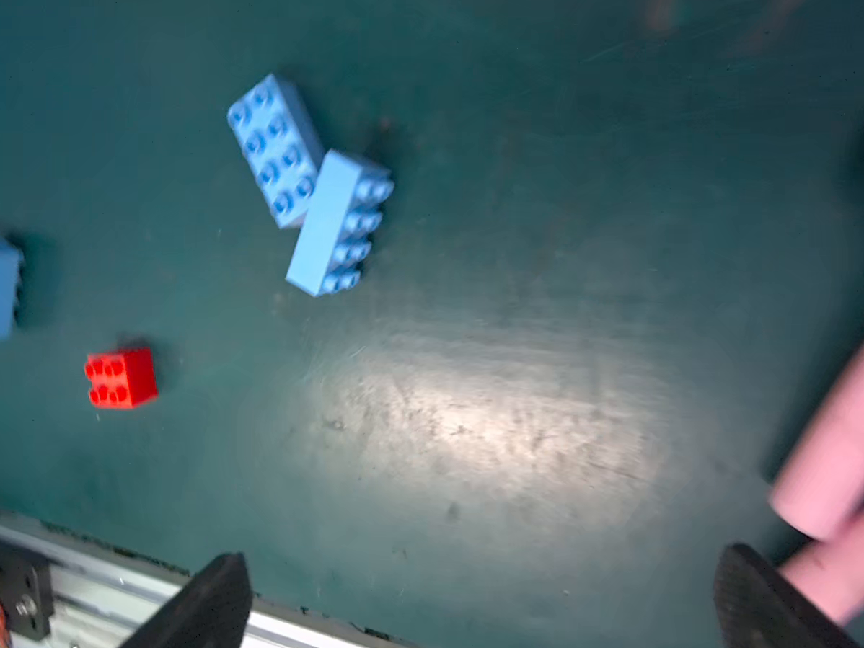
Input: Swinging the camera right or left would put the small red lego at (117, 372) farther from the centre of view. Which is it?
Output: right
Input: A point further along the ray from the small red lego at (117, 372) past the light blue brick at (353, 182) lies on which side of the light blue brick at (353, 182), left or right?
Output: right
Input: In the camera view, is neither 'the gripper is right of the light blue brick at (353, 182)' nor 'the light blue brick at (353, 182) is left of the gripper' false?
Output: yes
